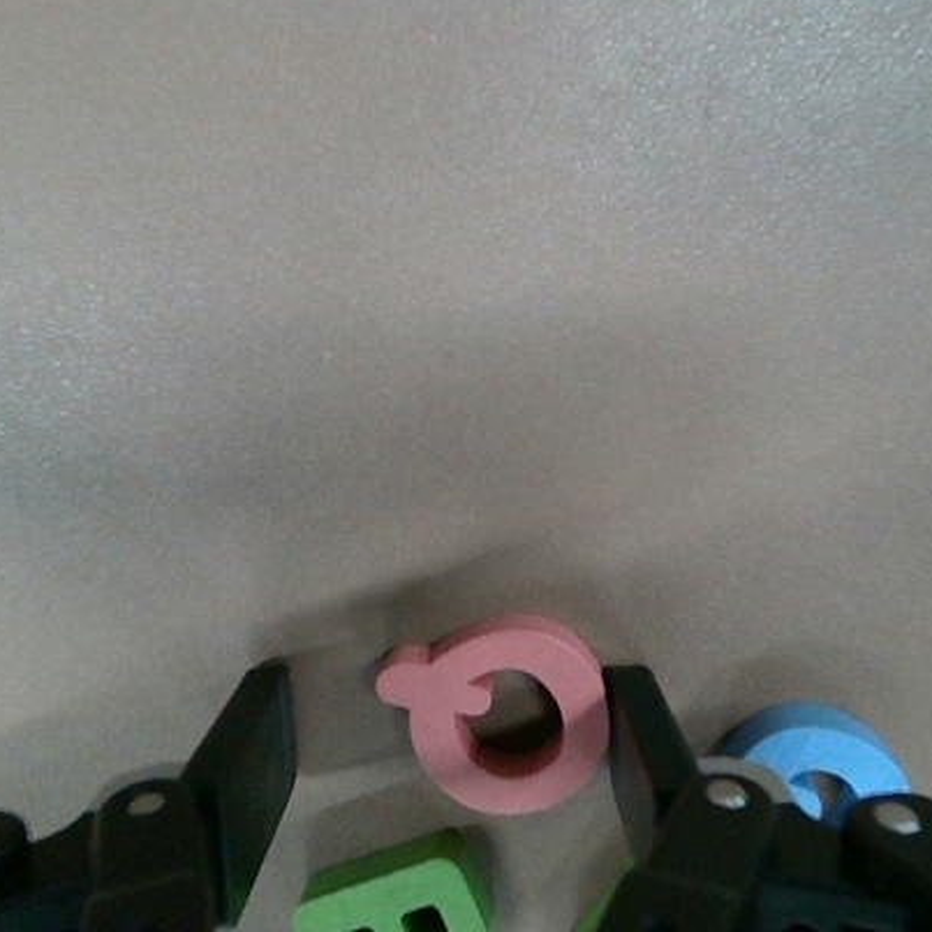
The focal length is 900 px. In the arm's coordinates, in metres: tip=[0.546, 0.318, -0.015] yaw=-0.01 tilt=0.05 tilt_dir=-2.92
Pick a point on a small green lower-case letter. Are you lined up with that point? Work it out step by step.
Small green lower-case letter: at (424, 884)
Where the gripper would land: (450, 706)
Error right in the image ≈ -0.003 m
Error up in the image ≈ -0.023 m
Image right, in the arm's axes = (cos(yaw), sin(yaw)) = (cos(-0.01), sin(-0.01)) = (1.000, -0.010)
Image up, in the arm's axes = (-sin(yaw), cos(yaw)) = (0.010, 1.000)
Move = error right × image right + error up × image up = -0.003 × (1.000, -0.010) + (-0.023) × (0.010, 1.000) = (-0.003, -0.023) m
New position = tip + move = (0.546, 0.318) + (-0.003, -0.023) = (0.543, 0.295) m
Distance to move = √((-0.003)² + (-0.023)²) = 0.023 m
Lined up (within 0.02 m)? 0.023 ≥ 0.02, so no
